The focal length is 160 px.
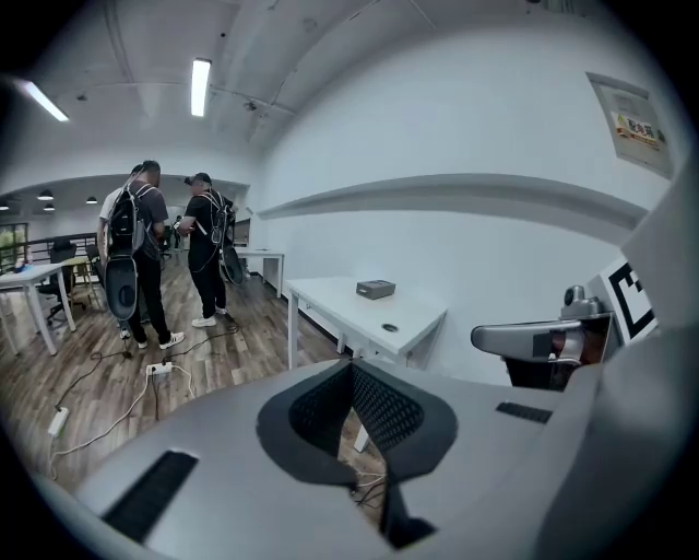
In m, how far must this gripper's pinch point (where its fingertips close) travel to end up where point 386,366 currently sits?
0.023

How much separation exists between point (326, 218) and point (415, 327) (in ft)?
4.918

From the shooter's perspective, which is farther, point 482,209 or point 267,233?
point 267,233

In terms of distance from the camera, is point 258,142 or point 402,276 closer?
point 402,276

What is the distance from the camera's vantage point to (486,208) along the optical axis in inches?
27.82

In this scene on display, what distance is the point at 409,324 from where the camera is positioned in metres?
0.647

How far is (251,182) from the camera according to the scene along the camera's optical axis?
3.314 metres

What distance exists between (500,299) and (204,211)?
2.420 metres

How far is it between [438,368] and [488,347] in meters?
1.062

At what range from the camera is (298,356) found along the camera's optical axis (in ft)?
4.680

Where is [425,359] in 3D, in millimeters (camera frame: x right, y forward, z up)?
(505, 980, -529)

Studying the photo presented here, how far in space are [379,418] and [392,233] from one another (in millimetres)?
1202

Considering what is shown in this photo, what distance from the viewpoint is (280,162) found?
242.3cm

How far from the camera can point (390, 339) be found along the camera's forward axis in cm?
51.9

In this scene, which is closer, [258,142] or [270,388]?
[270,388]

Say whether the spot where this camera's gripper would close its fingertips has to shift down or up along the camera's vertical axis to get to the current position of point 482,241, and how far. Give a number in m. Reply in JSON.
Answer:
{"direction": "up", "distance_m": 0.265}

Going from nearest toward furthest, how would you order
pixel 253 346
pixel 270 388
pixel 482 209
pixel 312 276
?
pixel 270 388 → pixel 482 209 → pixel 253 346 → pixel 312 276

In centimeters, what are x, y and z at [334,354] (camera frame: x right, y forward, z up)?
(-14.4, 152.2, -73.2)

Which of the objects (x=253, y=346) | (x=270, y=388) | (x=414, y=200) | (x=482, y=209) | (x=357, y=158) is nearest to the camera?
(x=270, y=388)

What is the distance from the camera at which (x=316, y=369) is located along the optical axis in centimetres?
9.0

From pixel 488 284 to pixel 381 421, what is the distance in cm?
98.3

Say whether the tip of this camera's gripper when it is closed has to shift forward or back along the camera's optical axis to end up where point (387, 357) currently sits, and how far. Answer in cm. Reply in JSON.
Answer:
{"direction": "forward", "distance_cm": 41.2}

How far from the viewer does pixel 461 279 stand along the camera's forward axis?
2.753 feet

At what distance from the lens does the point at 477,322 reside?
0.771 meters

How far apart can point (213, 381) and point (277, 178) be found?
2.960m

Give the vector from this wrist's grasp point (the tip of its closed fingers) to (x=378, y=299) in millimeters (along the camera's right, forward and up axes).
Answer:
(156, 809, -55)

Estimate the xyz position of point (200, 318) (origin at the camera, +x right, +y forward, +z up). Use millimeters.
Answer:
(-1711, 1486, -447)
